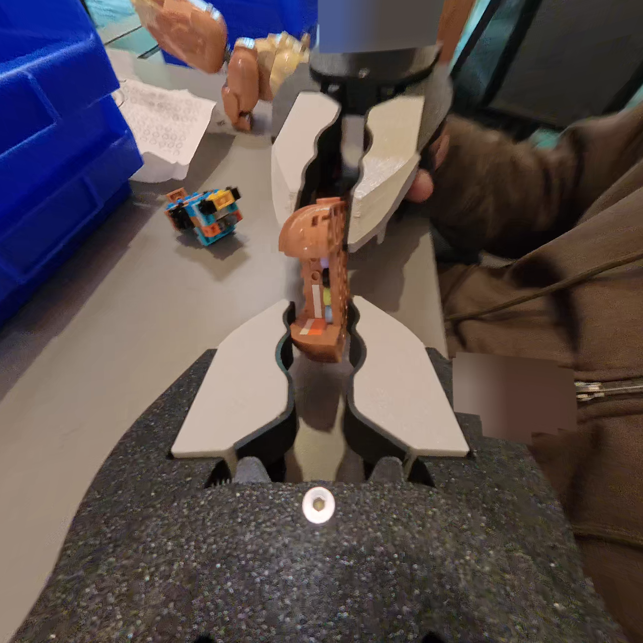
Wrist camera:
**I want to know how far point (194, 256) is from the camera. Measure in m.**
0.218 m

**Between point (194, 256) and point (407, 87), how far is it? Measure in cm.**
18.1 cm

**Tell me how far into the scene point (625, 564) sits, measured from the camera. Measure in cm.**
12.0 cm

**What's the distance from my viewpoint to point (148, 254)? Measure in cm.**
21.3 cm

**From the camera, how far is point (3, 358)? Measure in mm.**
158 mm

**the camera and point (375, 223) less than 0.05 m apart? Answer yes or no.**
no

